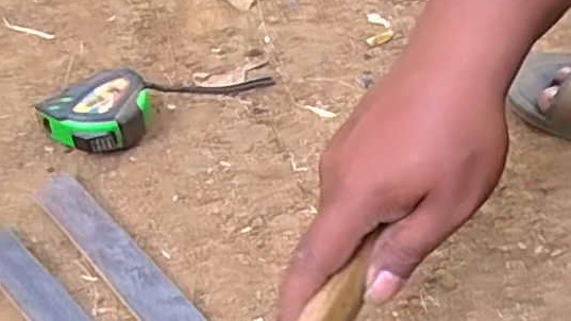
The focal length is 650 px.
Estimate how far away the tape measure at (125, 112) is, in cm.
56.2
